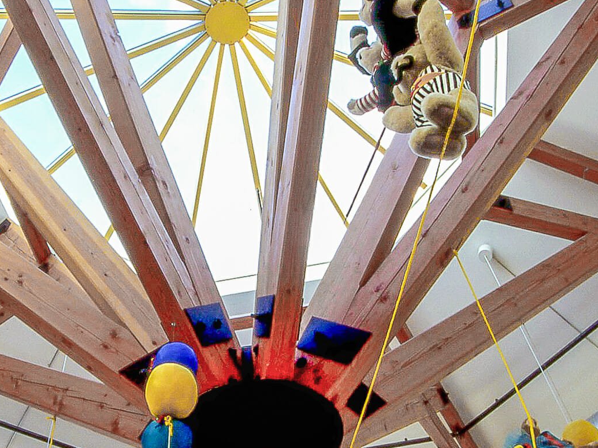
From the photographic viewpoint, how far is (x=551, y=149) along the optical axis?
7523mm

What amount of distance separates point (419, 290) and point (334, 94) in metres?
5.15

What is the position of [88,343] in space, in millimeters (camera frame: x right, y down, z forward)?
(-1174, 664, 3983)

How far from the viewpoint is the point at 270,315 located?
398 cm

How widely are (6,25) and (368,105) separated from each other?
3.80 meters

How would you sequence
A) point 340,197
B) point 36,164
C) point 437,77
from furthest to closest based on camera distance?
point 340,197 > point 36,164 > point 437,77

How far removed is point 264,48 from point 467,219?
4.82m

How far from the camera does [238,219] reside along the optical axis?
949 cm

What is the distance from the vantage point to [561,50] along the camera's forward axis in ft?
15.1

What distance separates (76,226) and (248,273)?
197 inches

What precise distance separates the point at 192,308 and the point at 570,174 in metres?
5.24

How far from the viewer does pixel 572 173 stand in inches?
298

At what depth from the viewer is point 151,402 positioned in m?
3.10

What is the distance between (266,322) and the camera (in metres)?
3.96

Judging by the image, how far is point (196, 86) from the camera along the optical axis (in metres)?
8.55

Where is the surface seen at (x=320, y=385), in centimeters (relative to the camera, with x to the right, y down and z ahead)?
(10, 81, 375)

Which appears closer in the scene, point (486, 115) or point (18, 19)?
point (18, 19)

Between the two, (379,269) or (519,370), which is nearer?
(379,269)

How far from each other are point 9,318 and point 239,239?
10.2ft

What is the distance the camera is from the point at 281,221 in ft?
13.0

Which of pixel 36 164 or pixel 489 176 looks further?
pixel 36 164

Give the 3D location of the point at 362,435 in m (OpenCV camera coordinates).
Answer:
(0.38, 1.30, 4.63)

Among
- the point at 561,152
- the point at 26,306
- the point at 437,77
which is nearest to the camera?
the point at 437,77
